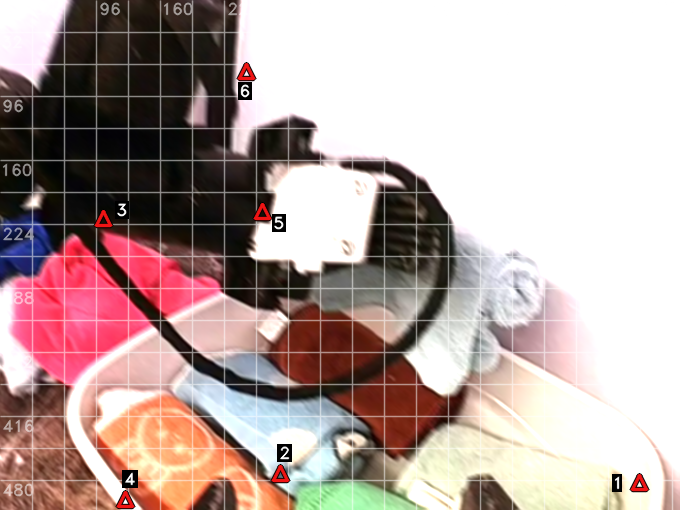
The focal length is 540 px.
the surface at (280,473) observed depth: 12.8 in
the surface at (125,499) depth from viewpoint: 10.0 in
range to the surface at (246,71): 27.2 in
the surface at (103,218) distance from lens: 9.4 in
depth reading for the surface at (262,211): 10.7 in
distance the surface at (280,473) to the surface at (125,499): 4.2 in
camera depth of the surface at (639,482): 12.1 in
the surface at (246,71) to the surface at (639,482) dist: 25.5 in
